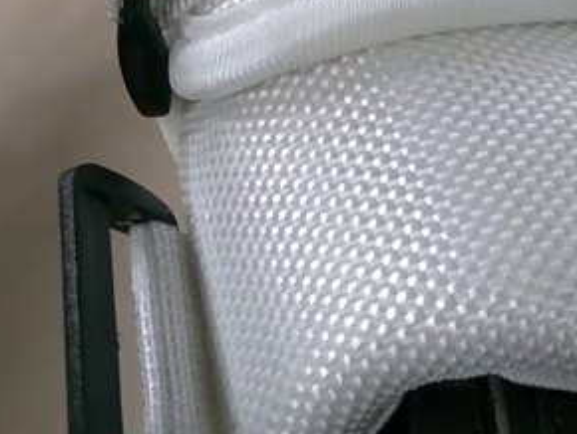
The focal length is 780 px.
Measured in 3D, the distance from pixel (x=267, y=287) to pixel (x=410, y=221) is 1.6 centimetres.
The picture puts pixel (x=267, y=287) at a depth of 7.4 centimetres.
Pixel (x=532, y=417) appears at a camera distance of 5.9 centimetres.
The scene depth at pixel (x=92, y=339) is 7.3 centimetres.
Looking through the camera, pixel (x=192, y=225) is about 9.2 centimetres away.
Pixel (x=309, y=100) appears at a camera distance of 8.1 centimetres.
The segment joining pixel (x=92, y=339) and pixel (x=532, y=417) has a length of 4.0 centimetres.
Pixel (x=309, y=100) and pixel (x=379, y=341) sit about 2.9 centimetres from each other.
